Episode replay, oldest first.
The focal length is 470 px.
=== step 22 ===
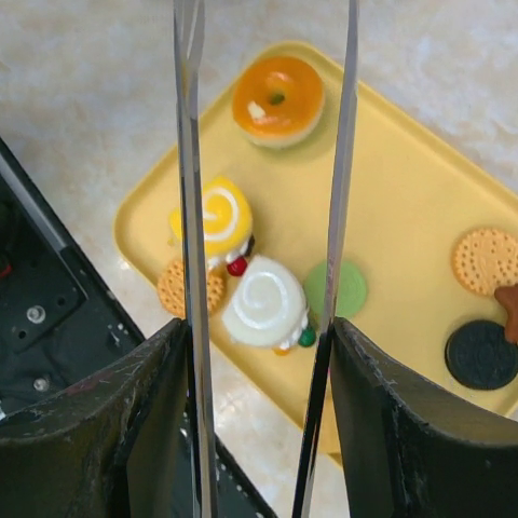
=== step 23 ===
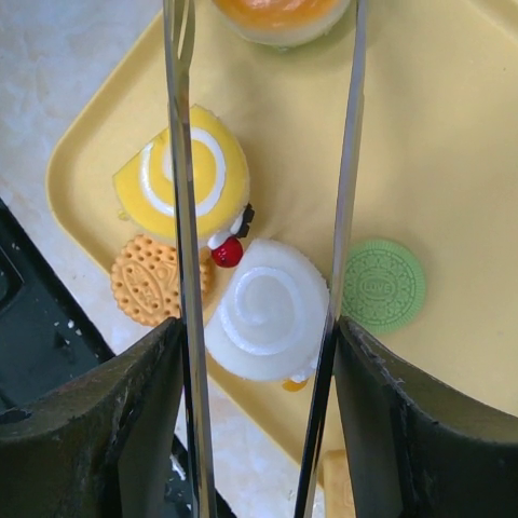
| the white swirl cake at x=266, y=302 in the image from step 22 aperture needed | 5.4 cm |
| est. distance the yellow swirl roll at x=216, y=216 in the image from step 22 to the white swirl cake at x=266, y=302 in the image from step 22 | 6.8 cm |
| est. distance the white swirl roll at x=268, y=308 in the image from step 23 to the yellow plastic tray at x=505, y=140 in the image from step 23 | 13.2 cm |
